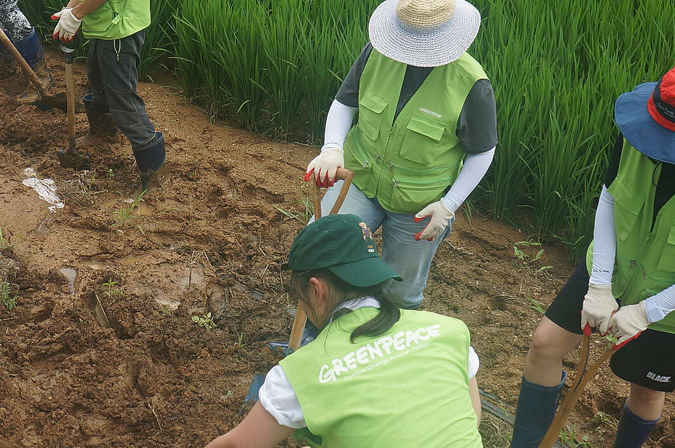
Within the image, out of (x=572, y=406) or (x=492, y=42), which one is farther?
(x=492, y=42)

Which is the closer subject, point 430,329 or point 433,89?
point 430,329

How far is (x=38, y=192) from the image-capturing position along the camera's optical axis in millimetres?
4044

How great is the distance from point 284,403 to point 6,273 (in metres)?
1.98

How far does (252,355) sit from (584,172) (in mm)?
1570

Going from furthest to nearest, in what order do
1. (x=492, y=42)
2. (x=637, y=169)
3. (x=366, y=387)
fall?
(x=492, y=42) → (x=637, y=169) → (x=366, y=387)

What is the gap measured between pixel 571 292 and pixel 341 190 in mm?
740

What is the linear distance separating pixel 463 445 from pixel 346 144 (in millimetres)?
1315

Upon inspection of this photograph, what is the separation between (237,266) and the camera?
3.75m

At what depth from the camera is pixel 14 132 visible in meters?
4.40

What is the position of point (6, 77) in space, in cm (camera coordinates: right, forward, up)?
(-176, 483, 78)

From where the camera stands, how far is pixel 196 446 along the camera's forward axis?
2981 millimetres

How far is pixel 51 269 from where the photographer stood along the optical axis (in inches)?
141

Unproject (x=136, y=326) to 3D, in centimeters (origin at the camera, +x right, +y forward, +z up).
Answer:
(-73, 337, -37)

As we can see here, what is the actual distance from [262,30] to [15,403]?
227 cm

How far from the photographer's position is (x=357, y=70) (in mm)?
2964

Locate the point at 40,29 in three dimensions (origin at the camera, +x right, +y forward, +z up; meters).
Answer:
(-1.70, 5.27, 1.13)

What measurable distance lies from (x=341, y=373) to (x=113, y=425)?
4.56ft

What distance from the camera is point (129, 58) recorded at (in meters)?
3.93

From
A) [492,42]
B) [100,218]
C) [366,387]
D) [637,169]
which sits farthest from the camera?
[492,42]

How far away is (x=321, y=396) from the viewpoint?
1847 mm

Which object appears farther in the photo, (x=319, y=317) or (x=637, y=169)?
(x=637, y=169)

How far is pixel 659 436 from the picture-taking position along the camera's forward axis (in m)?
3.39
